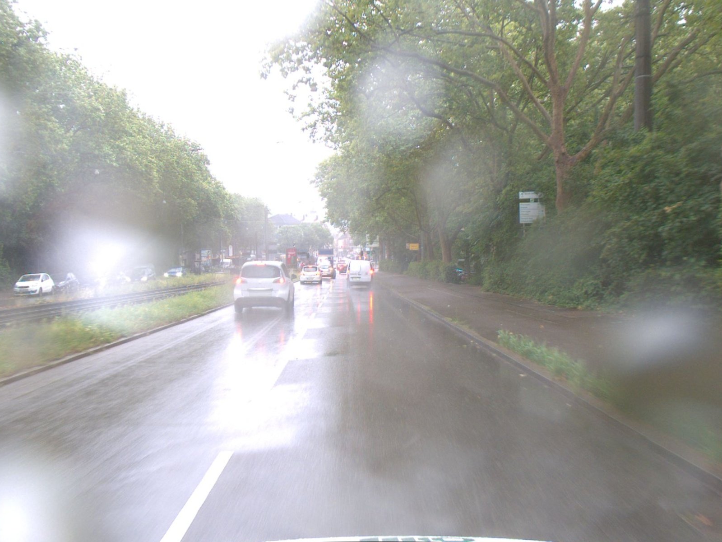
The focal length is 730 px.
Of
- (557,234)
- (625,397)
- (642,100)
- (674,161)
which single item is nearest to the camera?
(625,397)

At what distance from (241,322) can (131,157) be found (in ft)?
136

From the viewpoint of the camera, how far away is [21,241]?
186ft

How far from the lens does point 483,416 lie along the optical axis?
292 inches

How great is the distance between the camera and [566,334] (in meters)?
14.1

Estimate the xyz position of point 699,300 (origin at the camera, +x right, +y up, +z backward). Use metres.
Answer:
(6.66, -0.55, -14.19)

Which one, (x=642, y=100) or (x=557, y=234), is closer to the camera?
(x=642, y=100)

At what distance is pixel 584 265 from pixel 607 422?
15541mm

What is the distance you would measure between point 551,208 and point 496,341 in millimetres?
14442

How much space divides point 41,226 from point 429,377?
57667mm

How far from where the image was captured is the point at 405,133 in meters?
48.4

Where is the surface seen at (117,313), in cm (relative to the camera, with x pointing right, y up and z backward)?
(-577, -96, -1740)

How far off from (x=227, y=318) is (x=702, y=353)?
14141 mm

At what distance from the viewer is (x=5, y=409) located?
8049 mm

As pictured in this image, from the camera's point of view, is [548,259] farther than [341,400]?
Yes

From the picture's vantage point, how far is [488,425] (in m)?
7.02

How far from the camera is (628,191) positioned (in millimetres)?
16774

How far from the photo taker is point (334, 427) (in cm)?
683

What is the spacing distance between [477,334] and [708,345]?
16.2 ft

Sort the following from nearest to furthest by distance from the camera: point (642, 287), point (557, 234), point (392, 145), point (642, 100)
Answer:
point (642, 287) < point (642, 100) < point (557, 234) < point (392, 145)

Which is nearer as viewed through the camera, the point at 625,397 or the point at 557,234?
the point at 625,397

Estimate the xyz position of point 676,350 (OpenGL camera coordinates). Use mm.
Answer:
(4890, -1168, -11181)

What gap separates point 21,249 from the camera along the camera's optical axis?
2348 inches
